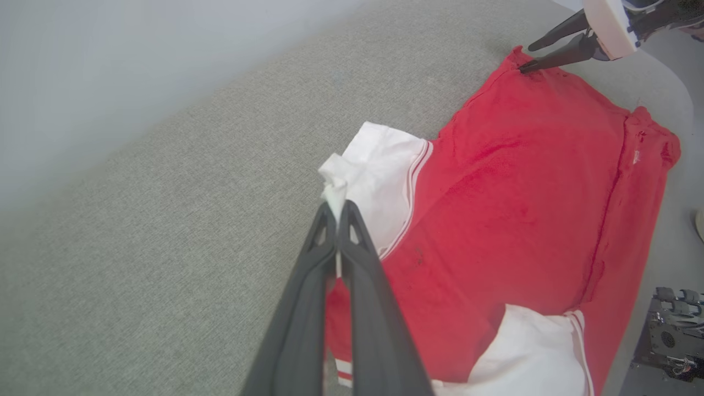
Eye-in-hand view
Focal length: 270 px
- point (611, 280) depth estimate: 22.6 cm
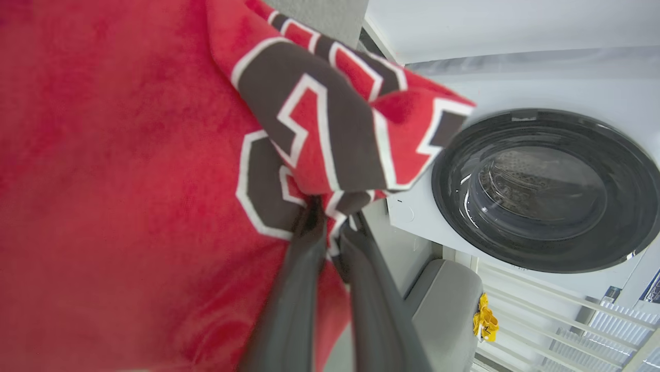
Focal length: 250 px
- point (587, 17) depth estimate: 45.0 cm
